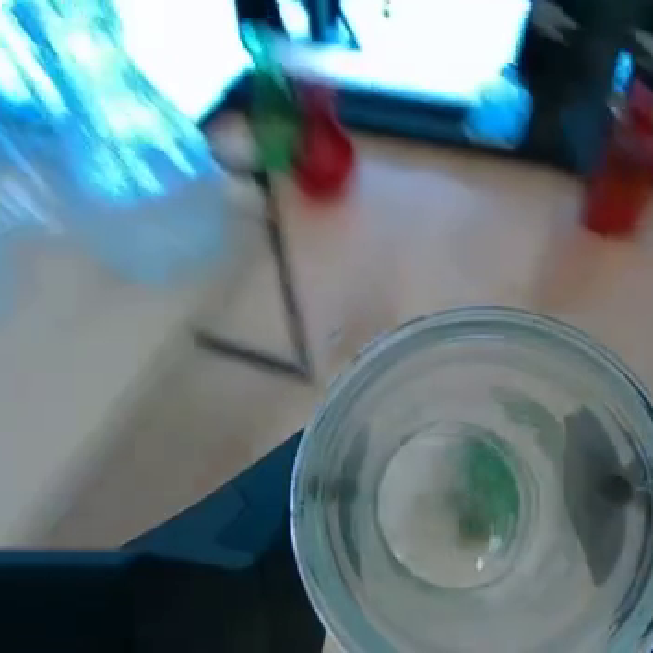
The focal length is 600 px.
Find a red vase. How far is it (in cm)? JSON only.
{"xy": [323, 161], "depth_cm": 56.2}
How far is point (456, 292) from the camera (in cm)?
50.2
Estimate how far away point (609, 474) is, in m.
0.085
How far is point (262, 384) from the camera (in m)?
0.439
